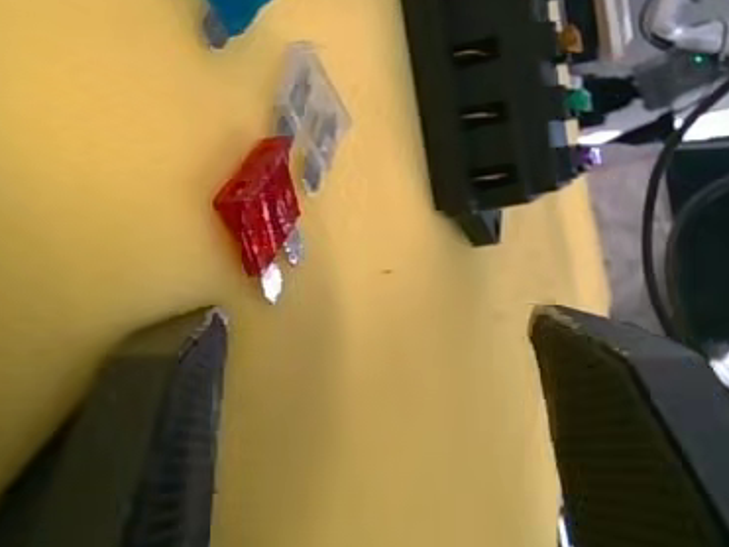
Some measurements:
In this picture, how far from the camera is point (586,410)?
~8.3 cm
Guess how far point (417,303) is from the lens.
~17.1 cm
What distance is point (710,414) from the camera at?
~6.9 cm
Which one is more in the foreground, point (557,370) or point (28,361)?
point (28,361)
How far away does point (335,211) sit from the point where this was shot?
~13.6 cm
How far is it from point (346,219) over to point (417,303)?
~3.8 cm
